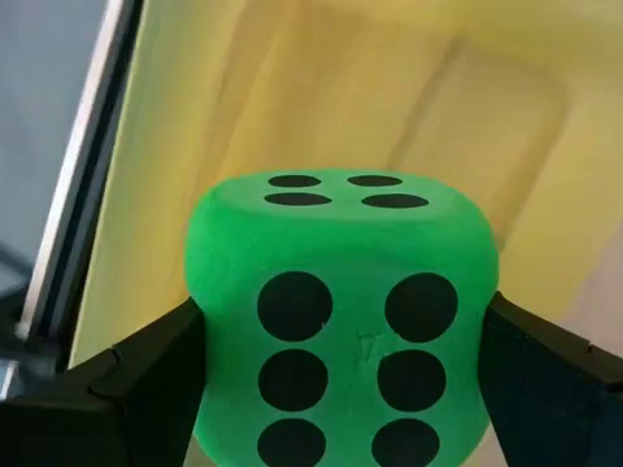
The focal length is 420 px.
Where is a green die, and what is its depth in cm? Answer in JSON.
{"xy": [342, 257], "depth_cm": 8.7}
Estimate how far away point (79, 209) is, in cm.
25.1
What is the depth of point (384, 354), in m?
0.091
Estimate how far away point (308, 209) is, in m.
0.095
